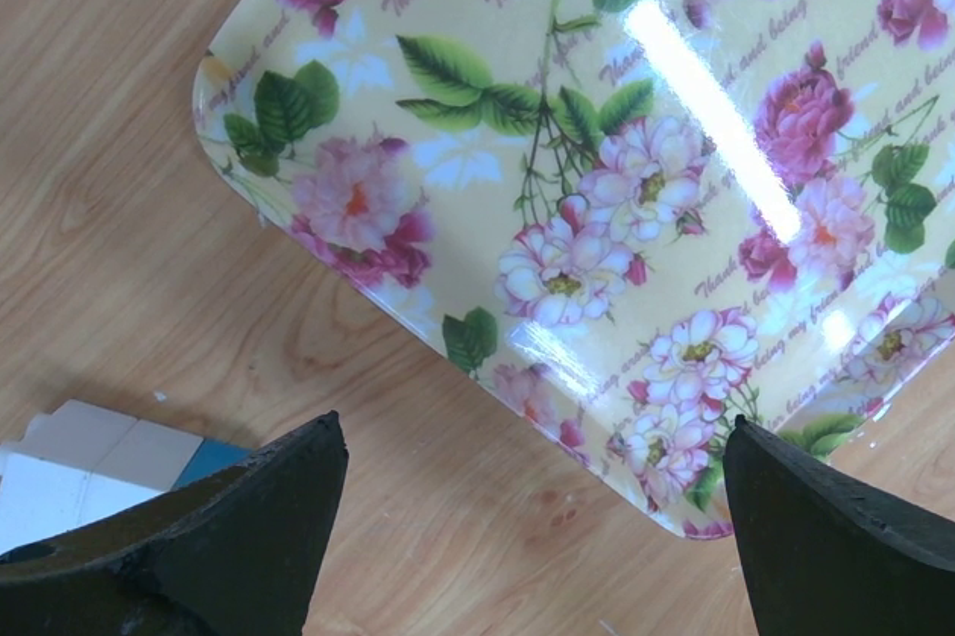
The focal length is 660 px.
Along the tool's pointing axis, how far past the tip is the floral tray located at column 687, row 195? 78mm
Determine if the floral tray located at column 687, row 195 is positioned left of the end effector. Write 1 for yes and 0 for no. 0
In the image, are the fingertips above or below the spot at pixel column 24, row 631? above
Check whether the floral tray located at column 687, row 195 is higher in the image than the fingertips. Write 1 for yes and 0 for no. 1
